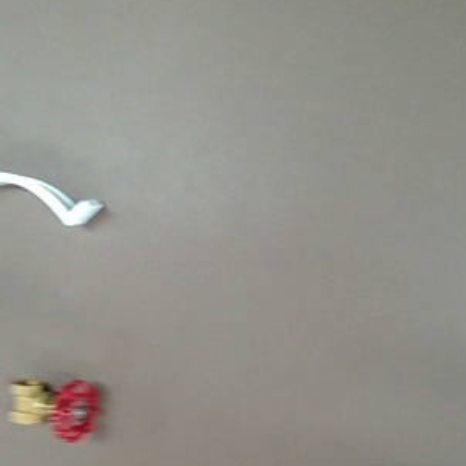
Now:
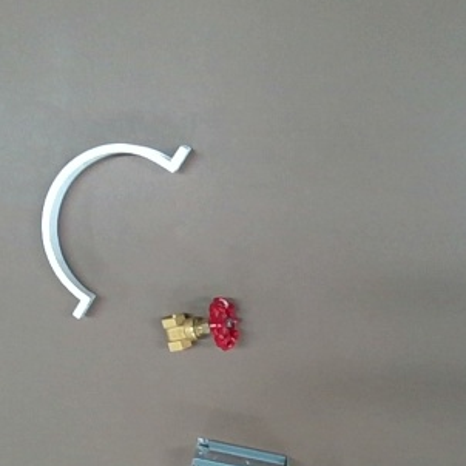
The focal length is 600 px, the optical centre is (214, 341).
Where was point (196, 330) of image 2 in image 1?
[48, 408]
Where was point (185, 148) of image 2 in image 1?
[94, 204]
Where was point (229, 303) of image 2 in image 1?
[92, 390]
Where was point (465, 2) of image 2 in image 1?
[453, 142]
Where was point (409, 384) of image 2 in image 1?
out of view
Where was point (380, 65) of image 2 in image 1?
[338, 182]
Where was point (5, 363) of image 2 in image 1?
out of view
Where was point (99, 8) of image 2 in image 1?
[49, 21]
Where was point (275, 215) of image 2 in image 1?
[174, 309]
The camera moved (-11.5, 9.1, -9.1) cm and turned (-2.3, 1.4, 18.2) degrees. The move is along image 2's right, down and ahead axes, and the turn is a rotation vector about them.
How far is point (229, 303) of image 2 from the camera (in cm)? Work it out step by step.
Same point in image 1: (92, 390)
Lens distortion: small
Corrected for the turn = (92, 390) rotated by (2.3, -1.4, -18.2) degrees = (95, 404)
Shift in x = 95 - 229 = -134 px
Pixels from centre = 95 - 214 = -119 px
Depth = (focal length × move right - pixels from centre × move ahead) / shift = (600 × (-11.5) - (-119) × (-9.1)) / (-134) = (-6900 - 1082.9) / (-134) = -7982.9 / (-134) = 59.6 cm
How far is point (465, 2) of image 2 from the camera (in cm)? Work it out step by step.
Same point in image 1: (453, 142)
Lens distortion: too large to triangulate
Depth by eye ≈ 53.0 cm
